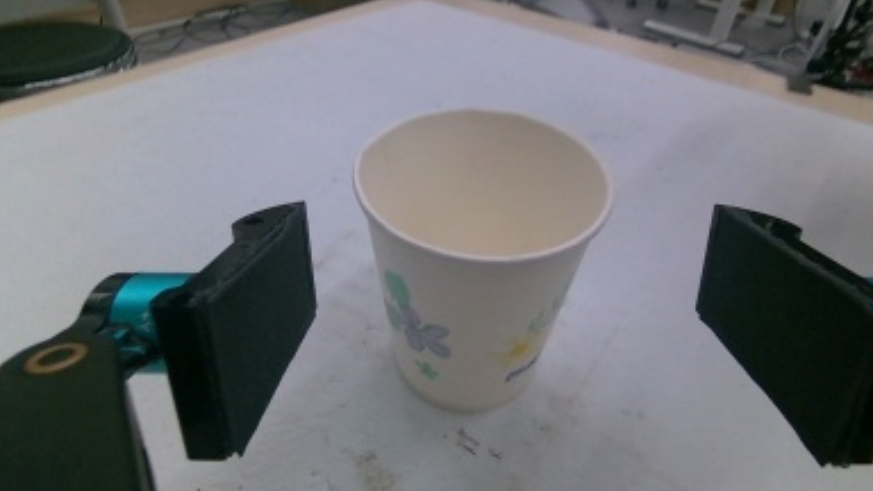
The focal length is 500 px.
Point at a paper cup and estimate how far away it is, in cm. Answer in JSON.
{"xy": [483, 189], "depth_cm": 17.4}
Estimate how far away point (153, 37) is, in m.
2.077
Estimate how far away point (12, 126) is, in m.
0.294
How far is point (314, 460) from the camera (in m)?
0.154
